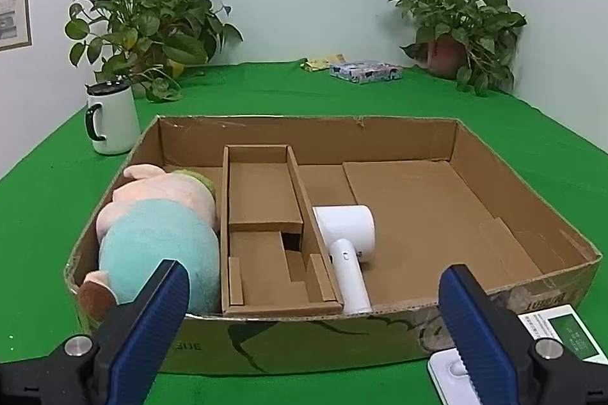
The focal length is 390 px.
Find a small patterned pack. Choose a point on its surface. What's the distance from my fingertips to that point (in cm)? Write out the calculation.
Where the fingertips would meet: pixel (312, 261), depth ≈ 13.1 cm
Small patterned pack: pixel (365, 71), depth ≈ 107.0 cm
Forward = object depth − fingertip depth = 107.0 − 13.1 = 93.9 cm
Right of the fingertips ≈ 14.6 cm
Down from the fingertips ≈ -27.8 cm
Total distance = √(forward² + right² + down²) = √(93.9² + 14.6² + (-27.8)²) = 99.0 cm
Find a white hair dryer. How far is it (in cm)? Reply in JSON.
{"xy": [349, 235], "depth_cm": 35.1}
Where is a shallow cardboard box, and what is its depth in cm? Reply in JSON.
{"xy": [310, 347], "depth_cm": 24.8}
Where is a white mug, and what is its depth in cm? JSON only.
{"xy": [112, 119], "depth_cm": 58.2}
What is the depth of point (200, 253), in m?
0.255
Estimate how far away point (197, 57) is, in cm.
96.4
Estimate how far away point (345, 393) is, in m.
0.252
